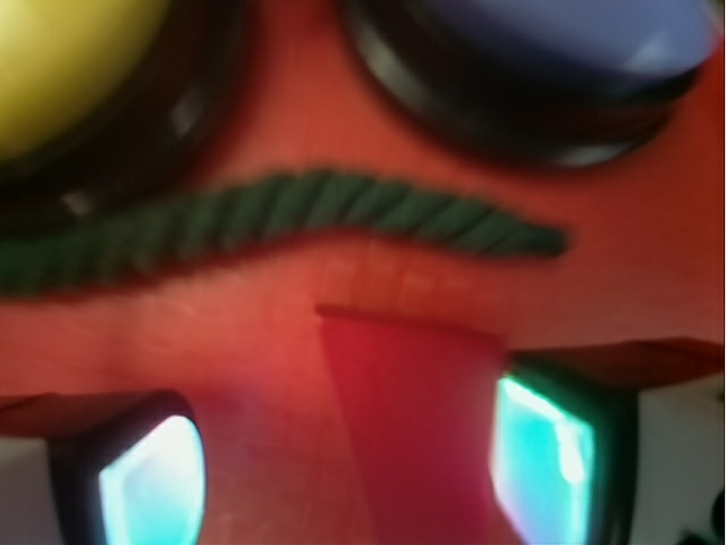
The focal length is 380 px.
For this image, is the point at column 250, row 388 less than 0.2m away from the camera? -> Yes.
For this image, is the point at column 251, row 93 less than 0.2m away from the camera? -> Yes.
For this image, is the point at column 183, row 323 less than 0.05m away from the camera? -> No.
